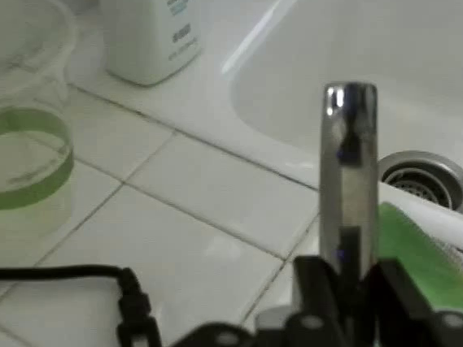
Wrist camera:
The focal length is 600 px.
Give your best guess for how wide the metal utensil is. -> Approximately 1.6 centimetres.
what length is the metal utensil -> Approximately 5.5 centimetres.
